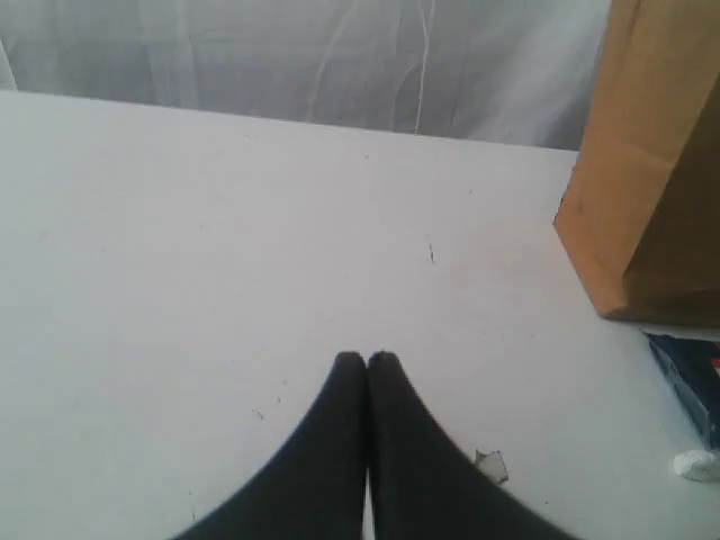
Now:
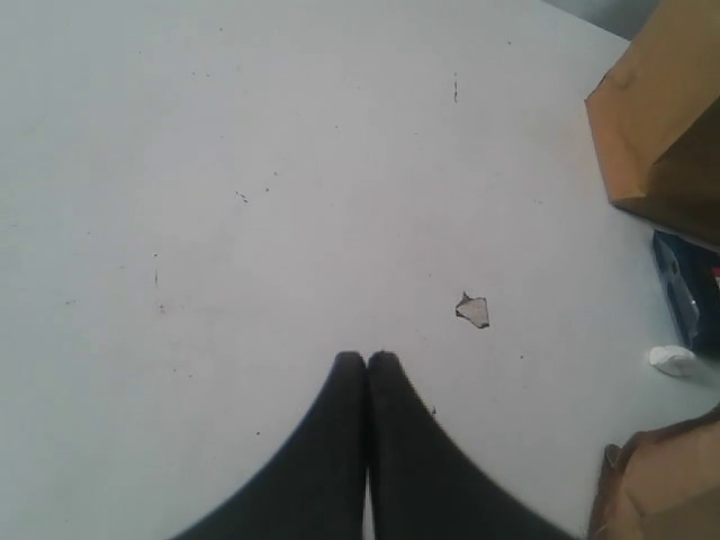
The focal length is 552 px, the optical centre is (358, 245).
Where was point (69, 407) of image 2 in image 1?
out of view
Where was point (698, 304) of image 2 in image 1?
[703, 401]
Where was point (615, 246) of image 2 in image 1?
[615, 359]
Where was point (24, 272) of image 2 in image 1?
out of view
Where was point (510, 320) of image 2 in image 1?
[528, 466]
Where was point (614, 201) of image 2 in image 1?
[604, 314]
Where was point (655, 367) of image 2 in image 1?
[681, 476]
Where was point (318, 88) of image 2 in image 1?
[312, 287]
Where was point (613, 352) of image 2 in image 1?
[637, 472]
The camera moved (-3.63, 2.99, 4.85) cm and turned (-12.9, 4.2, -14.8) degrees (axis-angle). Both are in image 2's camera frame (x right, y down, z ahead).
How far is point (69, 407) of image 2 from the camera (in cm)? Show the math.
Match in image 1: out of view, so can't triangulate
Depth ≈ 20.0 cm
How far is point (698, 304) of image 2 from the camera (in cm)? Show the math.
Match in image 1: (703, 401)
Lens distortion: small
Corrected for the turn = (703, 401) rotated by (12.9, -4.2, 14.8) degrees = (603, 340)
Parallax in x = 603 - 698 = -95 px
Pixels from centre = 603 - 358 = 245 px
Depth = (focal length · move right - pixels from centre · move ahead) / parallax = (552 · (-3.63) - 245 · 4.85) / (-95) = (-2003.76 - 1188.25) / (-95) = -3192.01 / (-95) = 33.6 cm
